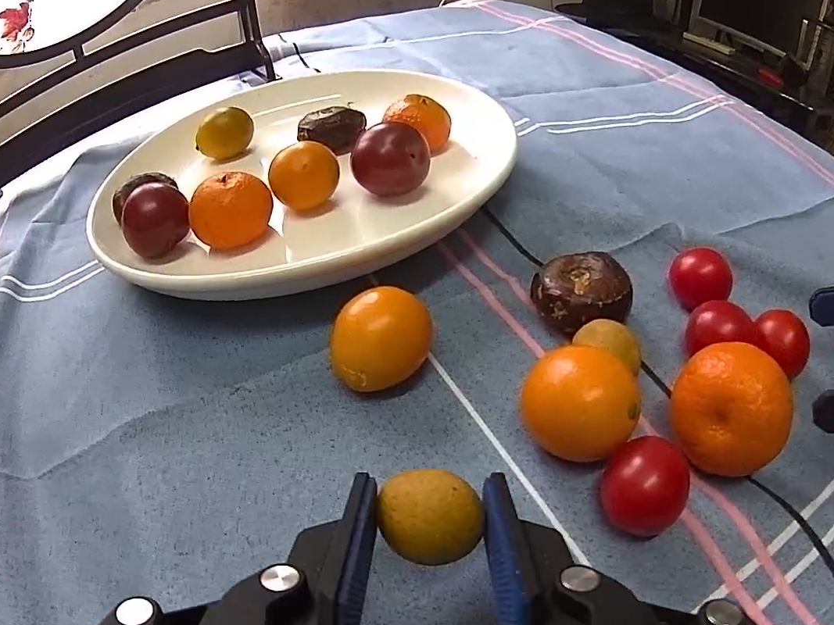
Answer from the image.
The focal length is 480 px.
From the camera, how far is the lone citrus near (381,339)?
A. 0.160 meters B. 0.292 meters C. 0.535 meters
A
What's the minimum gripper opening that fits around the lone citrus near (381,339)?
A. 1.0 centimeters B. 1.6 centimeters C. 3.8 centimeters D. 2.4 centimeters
C
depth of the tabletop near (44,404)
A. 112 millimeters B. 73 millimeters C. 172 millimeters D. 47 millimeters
C
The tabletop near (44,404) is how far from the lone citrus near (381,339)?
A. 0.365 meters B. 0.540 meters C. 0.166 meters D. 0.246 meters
C
